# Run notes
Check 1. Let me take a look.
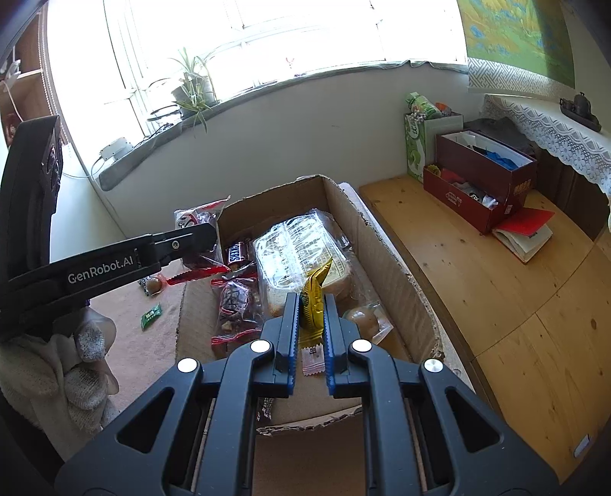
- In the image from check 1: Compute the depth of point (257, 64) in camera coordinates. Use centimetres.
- 105.7 centimeters
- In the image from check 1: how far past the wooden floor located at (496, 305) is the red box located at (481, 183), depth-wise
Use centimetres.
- 14.1 centimeters
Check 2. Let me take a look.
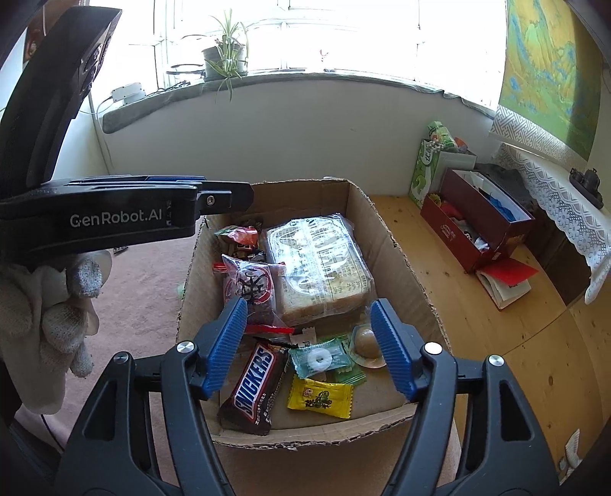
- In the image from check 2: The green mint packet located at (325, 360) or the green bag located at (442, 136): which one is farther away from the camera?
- the green bag
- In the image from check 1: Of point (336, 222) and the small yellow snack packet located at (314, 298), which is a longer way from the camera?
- point (336, 222)
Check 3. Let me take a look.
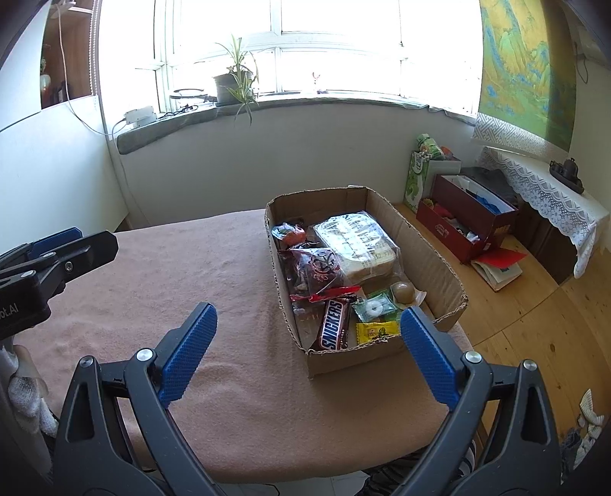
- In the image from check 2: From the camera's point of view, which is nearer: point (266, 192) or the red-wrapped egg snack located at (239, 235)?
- the red-wrapped egg snack located at (239, 235)
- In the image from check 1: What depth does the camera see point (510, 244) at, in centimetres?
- 44.6 centimeters
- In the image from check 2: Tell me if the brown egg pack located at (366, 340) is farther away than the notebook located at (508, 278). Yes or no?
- no
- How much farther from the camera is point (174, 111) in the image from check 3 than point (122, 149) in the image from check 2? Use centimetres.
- 53.1 centimeters
